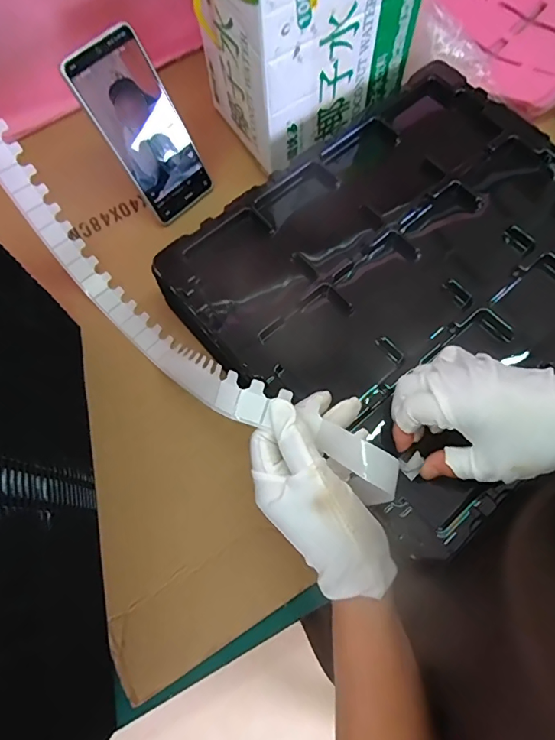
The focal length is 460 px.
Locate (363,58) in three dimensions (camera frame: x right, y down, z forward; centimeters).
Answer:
(8.5, -30.7, 44.9)

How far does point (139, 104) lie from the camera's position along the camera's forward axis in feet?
1.424

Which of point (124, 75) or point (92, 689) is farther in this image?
point (124, 75)

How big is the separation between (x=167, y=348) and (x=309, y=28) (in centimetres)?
30.9

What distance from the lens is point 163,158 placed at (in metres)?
0.469

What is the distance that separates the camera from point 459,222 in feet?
1.411

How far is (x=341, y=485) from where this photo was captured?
0.936ft

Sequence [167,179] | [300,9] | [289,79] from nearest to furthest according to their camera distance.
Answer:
[300,9] → [289,79] → [167,179]

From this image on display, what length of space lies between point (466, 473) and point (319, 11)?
388 millimetres

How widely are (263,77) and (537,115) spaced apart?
322mm

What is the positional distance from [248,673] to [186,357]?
909 mm

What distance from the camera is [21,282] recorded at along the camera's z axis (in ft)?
1.181

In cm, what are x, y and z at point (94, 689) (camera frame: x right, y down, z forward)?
(-13.4, 23.5, 33.4)

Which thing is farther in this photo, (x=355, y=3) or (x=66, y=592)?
(x=355, y=3)

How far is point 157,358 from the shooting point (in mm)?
448

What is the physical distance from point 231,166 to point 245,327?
8.67 inches

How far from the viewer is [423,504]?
33.3cm

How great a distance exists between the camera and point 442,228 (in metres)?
0.436

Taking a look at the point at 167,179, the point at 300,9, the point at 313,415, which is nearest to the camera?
the point at 313,415

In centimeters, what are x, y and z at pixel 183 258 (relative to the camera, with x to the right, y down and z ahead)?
(-8.4, -10.0, 41.0)

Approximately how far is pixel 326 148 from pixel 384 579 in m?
0.373

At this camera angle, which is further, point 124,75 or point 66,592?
point 124,75

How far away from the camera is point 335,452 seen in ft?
0.997
